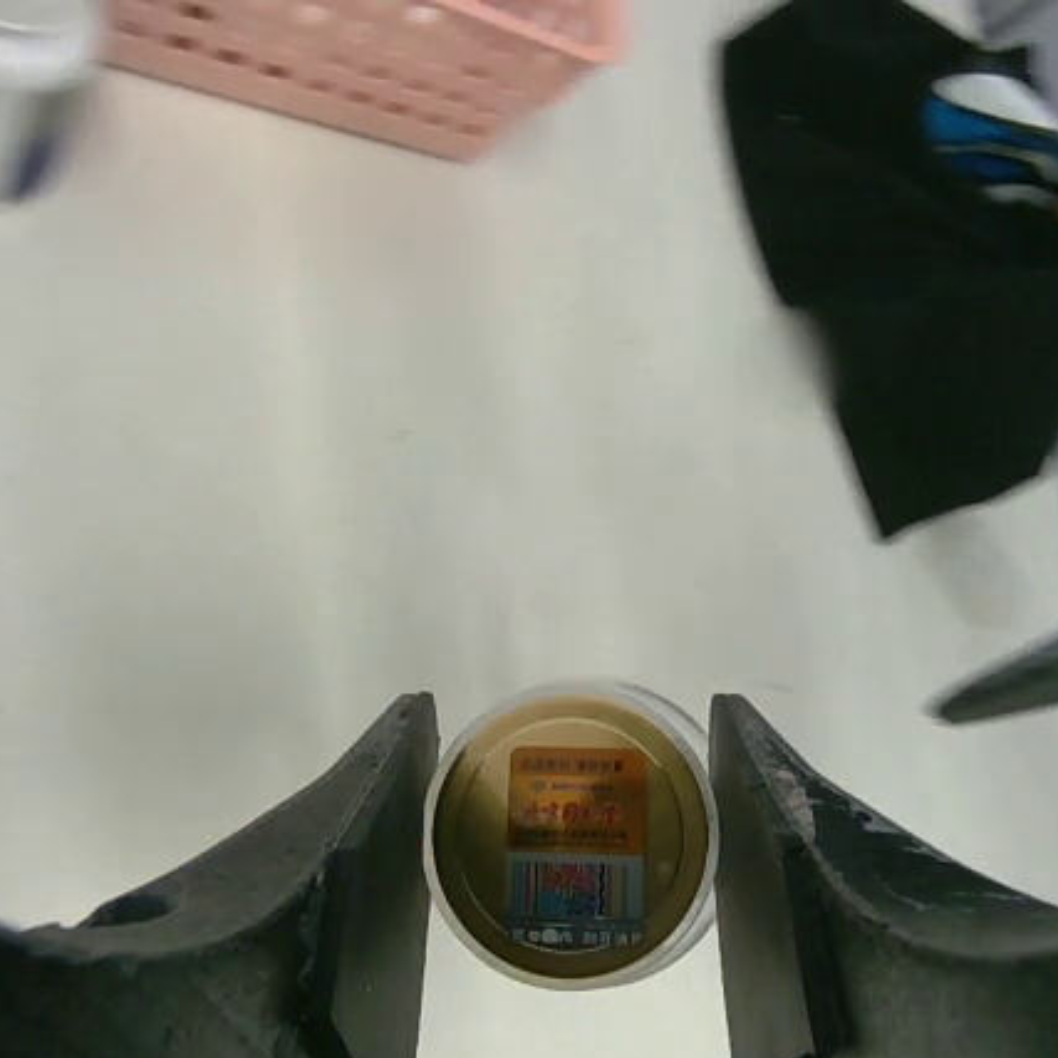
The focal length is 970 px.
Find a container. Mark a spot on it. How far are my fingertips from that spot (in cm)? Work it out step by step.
Where the fingertips would meet: pixel (574, 718), depth ~ 14.9 cm
Container: pixel (571, 811), depth ~ 12.7 cm
Forward = object depth - fingertip depth = 12.7 - 14.9 = -2.2 cm
Right of the fingertips ~ 0.0 cm
Down from the fingertips ~ 0.9 cm
Straight-line distance = sqrt(forward**2 + right**2 + down**2) = sqrt((-2.2)**2 + 0.0**2 + 0.9**2) = 2.4 cm
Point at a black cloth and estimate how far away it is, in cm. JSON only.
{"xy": [957, 303], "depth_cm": 47.7}
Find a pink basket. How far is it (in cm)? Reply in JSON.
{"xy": [434, 75], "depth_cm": 32.6}
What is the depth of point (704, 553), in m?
0.43
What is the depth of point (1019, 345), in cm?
49.8
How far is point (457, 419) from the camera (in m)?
0.36
